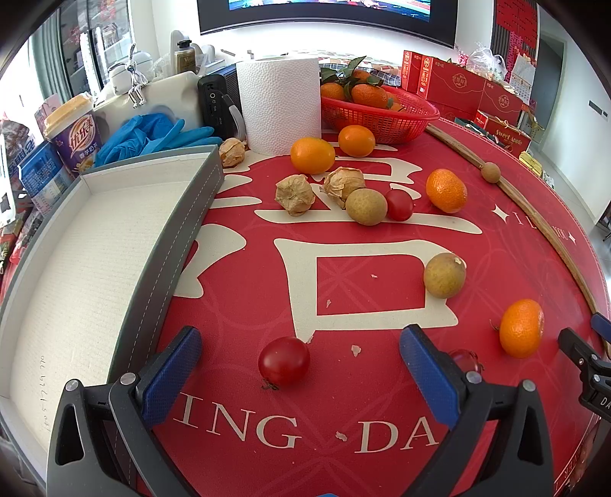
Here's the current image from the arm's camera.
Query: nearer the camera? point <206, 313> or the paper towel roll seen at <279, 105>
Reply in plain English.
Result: Point <206, 313> sits closer.
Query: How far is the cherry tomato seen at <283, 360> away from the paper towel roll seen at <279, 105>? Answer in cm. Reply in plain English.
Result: Straight line: 19.6 cm.
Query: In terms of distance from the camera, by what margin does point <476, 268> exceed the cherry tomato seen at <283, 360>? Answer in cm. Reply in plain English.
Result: It's 4.4 cm farther away.
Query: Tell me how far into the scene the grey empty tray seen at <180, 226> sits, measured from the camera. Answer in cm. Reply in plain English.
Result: Estimated at 12.5 cm.
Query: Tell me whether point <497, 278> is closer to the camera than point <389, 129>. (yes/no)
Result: yes
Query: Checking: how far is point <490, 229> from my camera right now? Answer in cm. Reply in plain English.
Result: It's about 15.6 cm away.
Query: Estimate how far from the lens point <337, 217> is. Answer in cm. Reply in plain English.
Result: Its depth is about 16.1 cm.
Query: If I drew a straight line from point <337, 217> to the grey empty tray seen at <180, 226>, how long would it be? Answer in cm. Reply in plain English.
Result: Somewhere around 10.4 cm.
